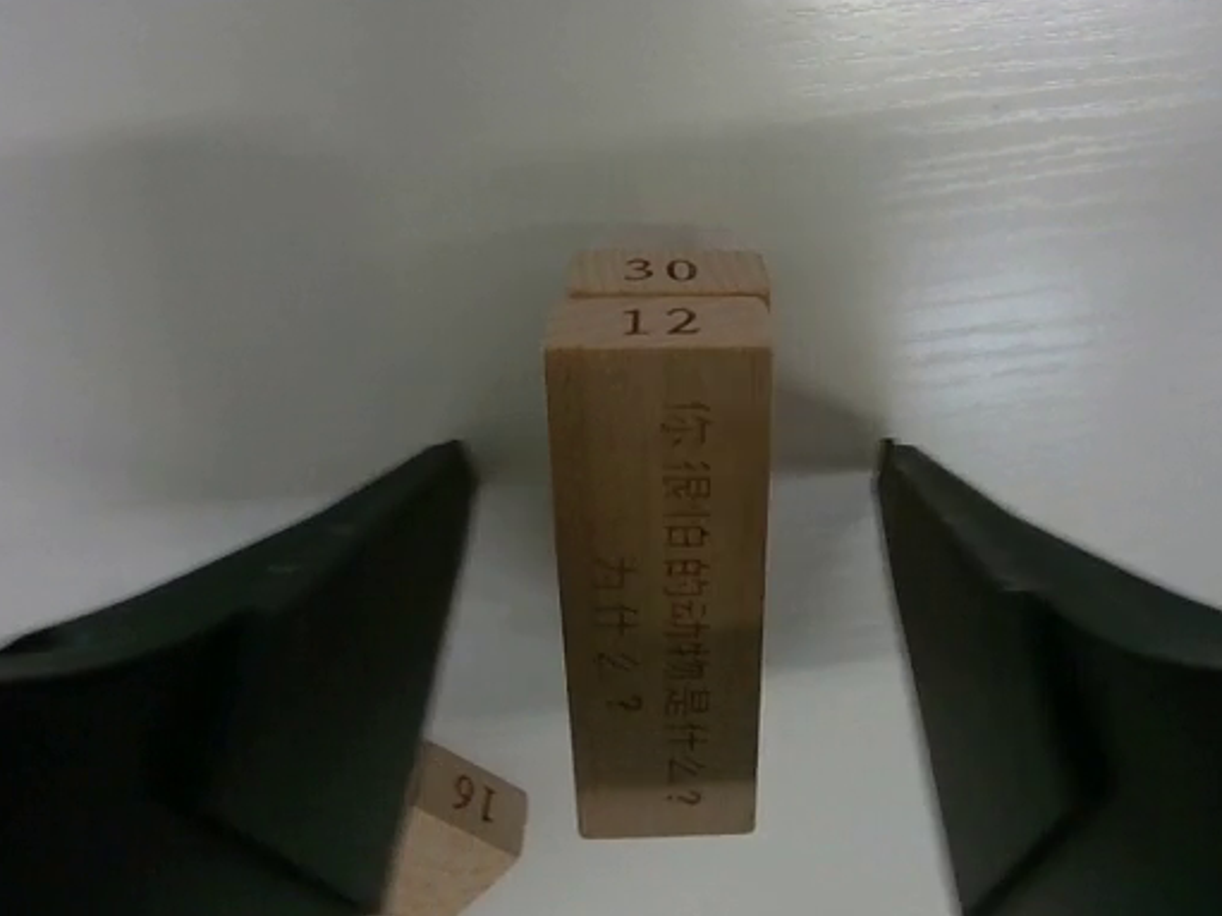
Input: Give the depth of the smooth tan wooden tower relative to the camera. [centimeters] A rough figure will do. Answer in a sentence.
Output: Its depth is about 12 centimetres.
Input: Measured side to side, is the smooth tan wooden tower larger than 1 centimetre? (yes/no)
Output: Yes
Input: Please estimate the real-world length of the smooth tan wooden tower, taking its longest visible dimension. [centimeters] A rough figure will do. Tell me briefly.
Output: Somewhere around 8 centimetres.
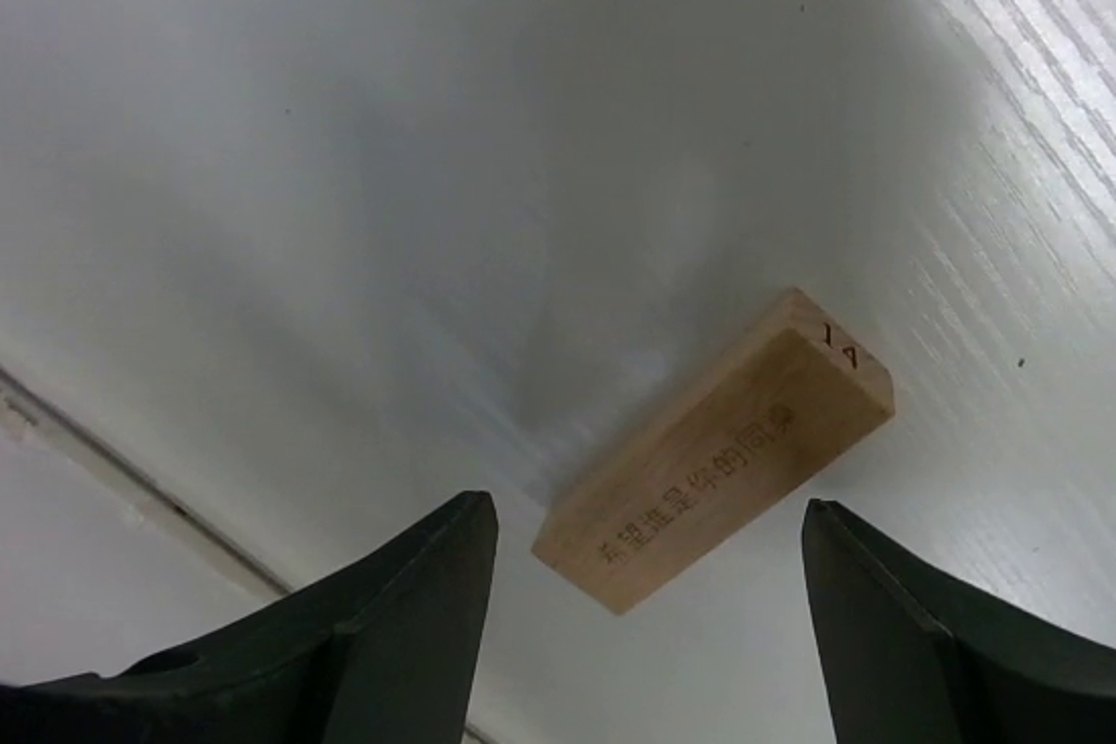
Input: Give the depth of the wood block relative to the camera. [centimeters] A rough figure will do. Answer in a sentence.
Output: Its depth is about 14 centimetres.
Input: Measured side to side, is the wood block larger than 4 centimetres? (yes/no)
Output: No
